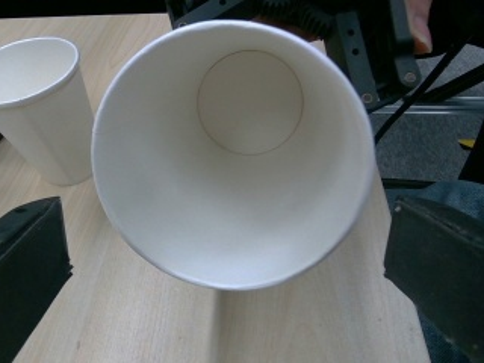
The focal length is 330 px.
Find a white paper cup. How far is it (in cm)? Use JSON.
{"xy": [21, 83], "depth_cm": 23.7}
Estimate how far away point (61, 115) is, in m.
0.21
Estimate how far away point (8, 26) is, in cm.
45.8
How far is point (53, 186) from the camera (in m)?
0.26
